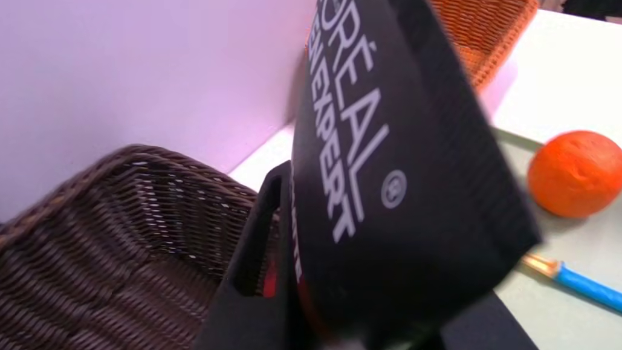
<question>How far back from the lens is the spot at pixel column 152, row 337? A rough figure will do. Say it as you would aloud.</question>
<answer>twelve inches</answer>
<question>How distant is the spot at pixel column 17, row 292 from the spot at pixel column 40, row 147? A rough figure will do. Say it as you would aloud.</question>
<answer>four inches</answer>
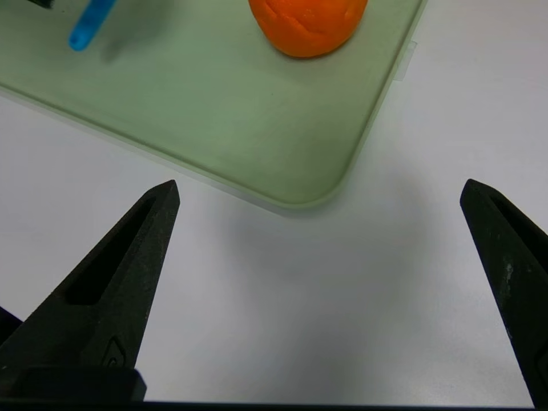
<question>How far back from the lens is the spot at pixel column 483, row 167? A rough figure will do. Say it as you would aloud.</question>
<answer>eight inches</answer>
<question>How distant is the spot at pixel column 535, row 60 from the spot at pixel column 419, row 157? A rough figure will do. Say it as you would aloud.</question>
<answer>four inches</answer>
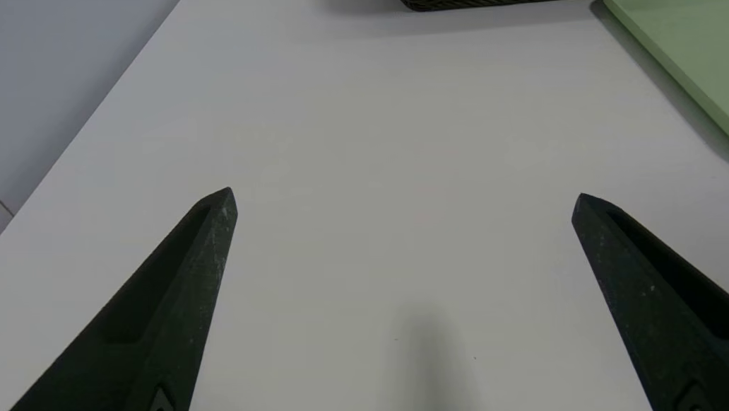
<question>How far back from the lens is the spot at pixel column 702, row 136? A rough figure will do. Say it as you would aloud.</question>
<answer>eleven inches</answer>
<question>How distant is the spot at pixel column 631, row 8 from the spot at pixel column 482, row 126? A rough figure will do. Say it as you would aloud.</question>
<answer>nine inches</answer>
